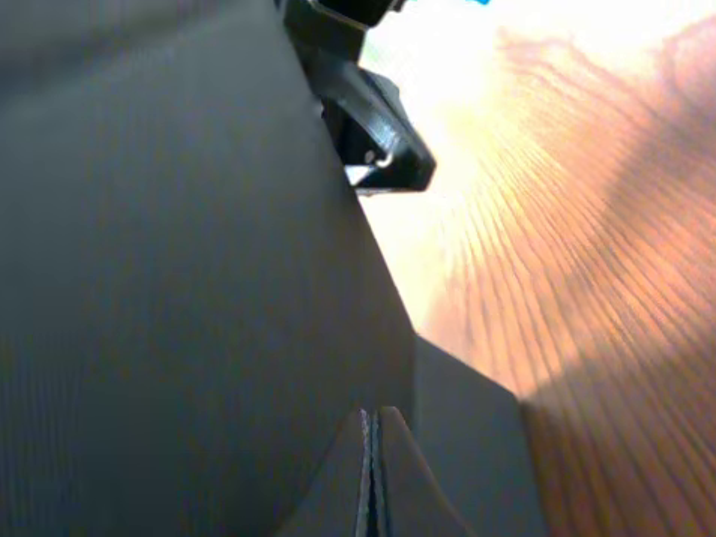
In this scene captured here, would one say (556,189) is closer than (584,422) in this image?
No

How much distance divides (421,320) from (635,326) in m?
0.23

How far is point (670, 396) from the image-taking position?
212 mm

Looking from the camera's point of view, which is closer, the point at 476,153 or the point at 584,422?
the point at 584,422

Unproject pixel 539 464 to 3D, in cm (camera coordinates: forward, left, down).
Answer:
(25.4, -9.6, 10.3)

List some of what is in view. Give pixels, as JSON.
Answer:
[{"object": "lid", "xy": [114, 269]}]

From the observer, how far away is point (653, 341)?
0.768ft

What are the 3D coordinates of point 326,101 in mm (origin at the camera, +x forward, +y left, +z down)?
(224, 14, -77)

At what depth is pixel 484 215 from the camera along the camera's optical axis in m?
0.47

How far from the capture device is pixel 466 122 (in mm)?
658

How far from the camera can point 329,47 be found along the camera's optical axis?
24.4 centimetres

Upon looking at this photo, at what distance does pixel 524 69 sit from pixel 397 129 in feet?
1.45

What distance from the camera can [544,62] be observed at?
535mm

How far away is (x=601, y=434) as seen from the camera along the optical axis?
0.761 feet

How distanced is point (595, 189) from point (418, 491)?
1.073 feet

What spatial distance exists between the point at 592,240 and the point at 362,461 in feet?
0.94

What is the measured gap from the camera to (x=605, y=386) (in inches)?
9.60

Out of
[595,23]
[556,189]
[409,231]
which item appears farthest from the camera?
[409,231]
